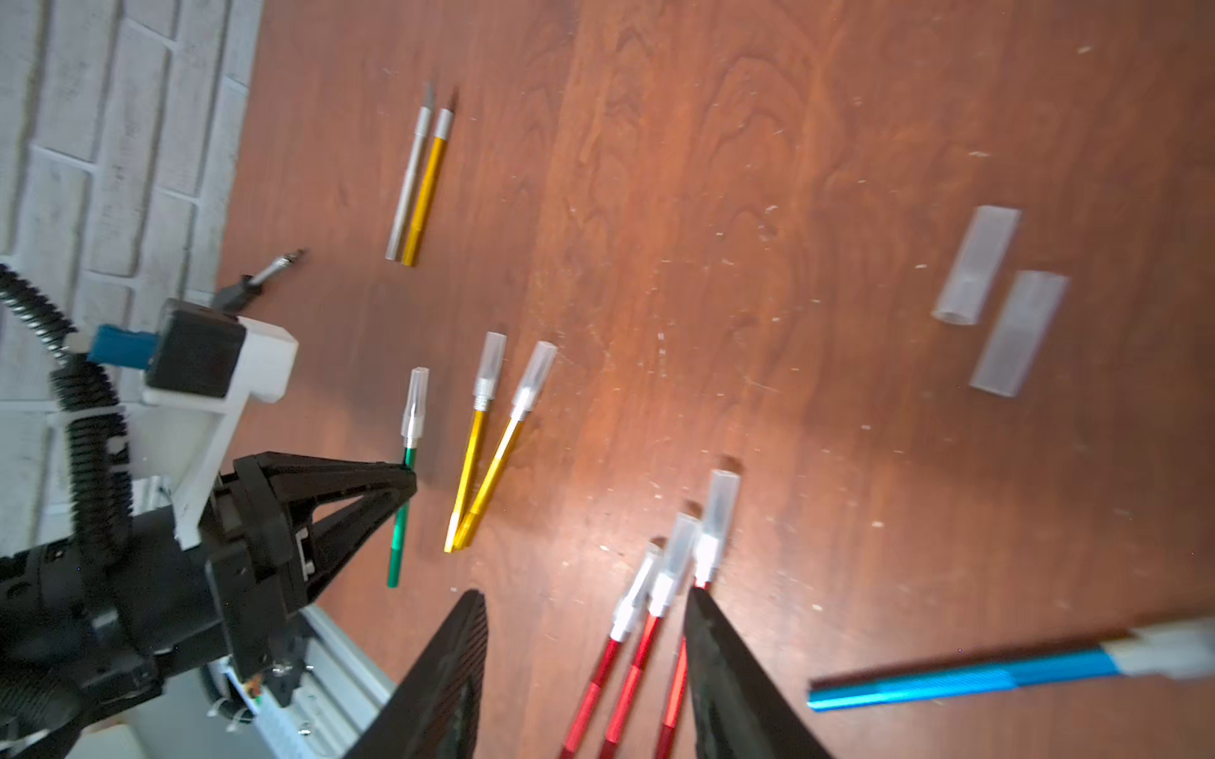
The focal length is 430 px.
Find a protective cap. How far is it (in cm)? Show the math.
Location: (685, 533)
Edges: (655, 616), (690, 516)
Apparent span = √((690 − 655)² + (616 − 516)²) = 106 px
Physical span ≈ 4.9 cm
Distance from the camera = focal length × physical span / apparent span = 430 × 4.9 / 106 = 19.9 cm
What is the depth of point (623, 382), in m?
0.231
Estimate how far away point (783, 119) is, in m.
0.199
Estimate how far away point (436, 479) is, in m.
0.298
